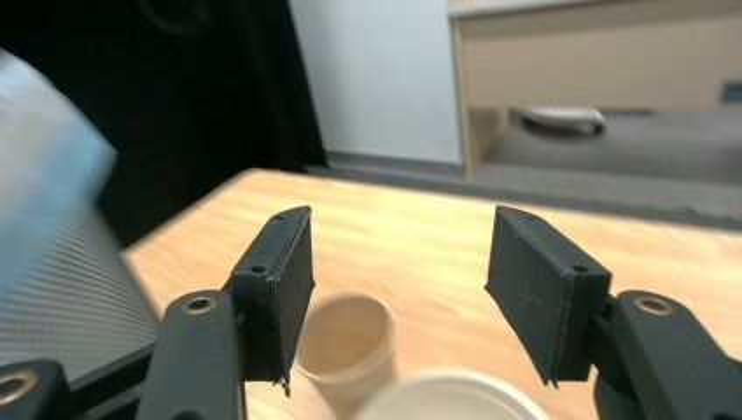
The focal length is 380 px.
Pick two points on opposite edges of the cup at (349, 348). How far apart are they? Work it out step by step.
Real size ≈ 7.0 cm
Endpoints: (310, 379), (393, 315)
Size in the image = sqrt((393 - 310)^2 + (379 - 315)^2) = 105 px
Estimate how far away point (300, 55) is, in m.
1.511
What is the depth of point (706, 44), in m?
1.079
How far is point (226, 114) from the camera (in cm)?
164.8
